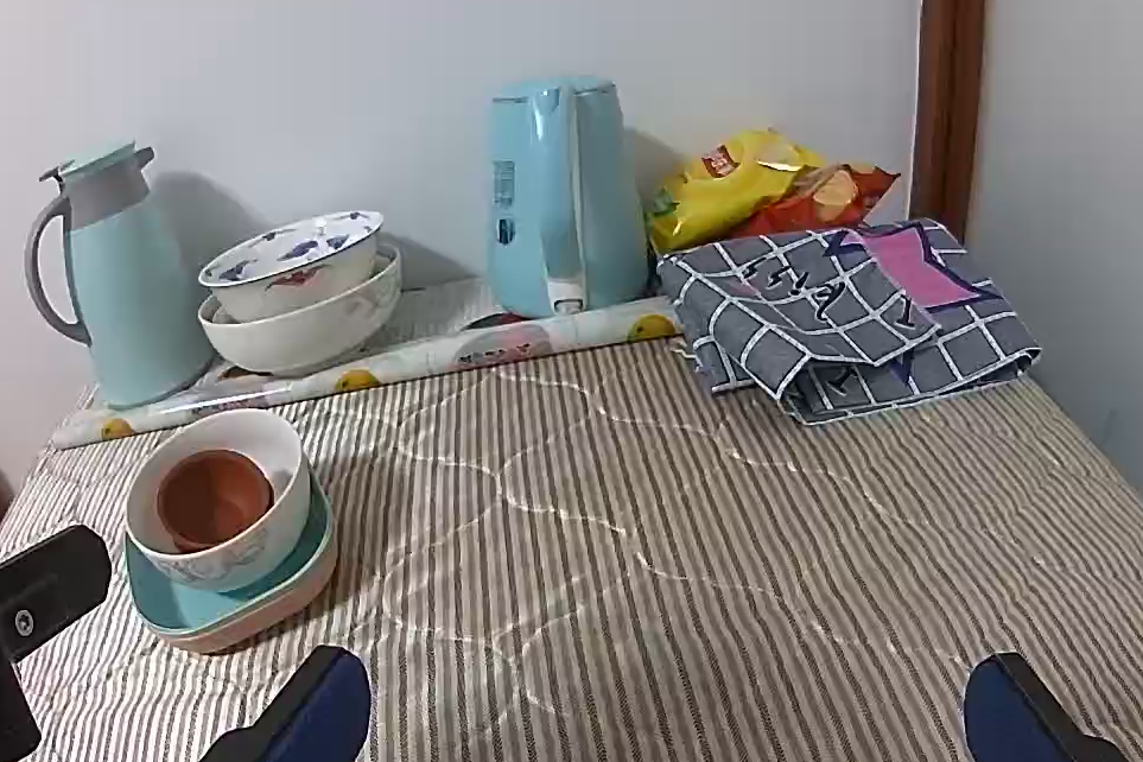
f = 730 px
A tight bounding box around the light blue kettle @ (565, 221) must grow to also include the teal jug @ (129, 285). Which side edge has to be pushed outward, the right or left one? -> left
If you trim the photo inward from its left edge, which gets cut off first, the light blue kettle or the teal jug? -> the teal jug
